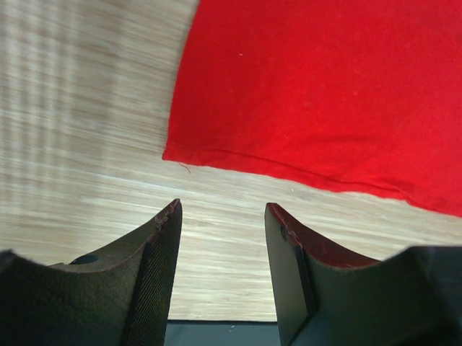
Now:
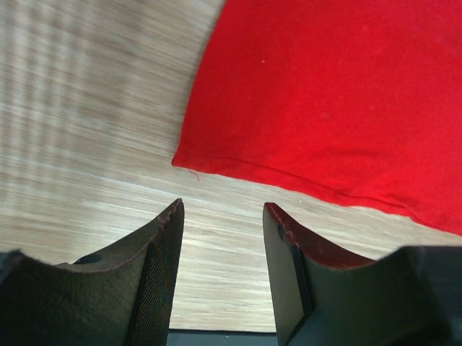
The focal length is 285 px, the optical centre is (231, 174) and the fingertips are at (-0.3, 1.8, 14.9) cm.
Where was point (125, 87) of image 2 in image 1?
[113, 88]
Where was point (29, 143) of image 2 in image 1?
[28, 145]
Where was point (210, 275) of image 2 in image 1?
[210, 266]
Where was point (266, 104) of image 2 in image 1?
[248, 96]
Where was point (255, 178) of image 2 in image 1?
[245, 168]
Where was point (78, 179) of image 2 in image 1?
[76, 177]
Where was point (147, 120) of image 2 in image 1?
[136, 117]
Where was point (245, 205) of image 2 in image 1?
[238, 196]
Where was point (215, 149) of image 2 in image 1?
[203, 142]
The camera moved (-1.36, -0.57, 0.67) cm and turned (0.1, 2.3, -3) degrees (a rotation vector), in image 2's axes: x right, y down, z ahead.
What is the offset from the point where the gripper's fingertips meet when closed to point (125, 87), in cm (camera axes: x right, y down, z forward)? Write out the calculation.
Same point in image 1: (113, 88)
Lens distortion: small
With the camera's turn undone = (113, 88) rotated by (-0.1, -2.3, 3) degrees = (104, 81)
Shift in x = 104 - 125 = -21 px
Pixels from centre = 104 - 231 = -127 px
Depth = (focal length · move right - pixels from centre · move ahead) / shift = (285 · (-1.36) - (-127) · 0.67) / (-21) = (-387.6 - (-85.09)) / (-21) = -302.51 / (-21) = 14.4 cm
Right of the camera = (x - centre x) · depth / focal length = (125 - 231) · 14.4 / 285 = -5.4 cm
Down from the camera = (y - centre y) · depth / focal length = (87 - 174) · 14.4 / 285 = -4.4 cm
Offset = (right, down, depth) - fingertips = (-5.4, -4.4, 14.4) - (-0.3, 1.8, 14.9) = (-5.1, -6.2, -0.5) cm
If I closed now, would that point be between the fingertips? no
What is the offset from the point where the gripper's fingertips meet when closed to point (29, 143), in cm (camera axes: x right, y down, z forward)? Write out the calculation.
Same point in image 1: (28, 145)
Lens distortion: small
With the camera's turn undone = (28, 145) rotated by (-0.1, -2.3, 3) degrees = (12, 133)
Shift in x = 12 - 29 = -17 px
Pixels from centre = 12 - 231 = -219 px
Depth = (focal length · move right - pixels from centre · move ahead) / shift = (285 · (-1.36) - (-219) · 0.67) / (-17) = (-387.6 - (-146.73)) / (-17) = -240.87 / (-17) = 14.2 cm
Right of the camera ≈ -10.3 cm
Down from the camera ≈ -1.6 cm
Offset = (right, down, depth) - fingertips = (-10.3, -1.6, 14.2) - (-0.3, 1.8, 14.9) = (-10.0, -3.4, -0.7) cm
If I closed now, would that point be between the fingertips? no
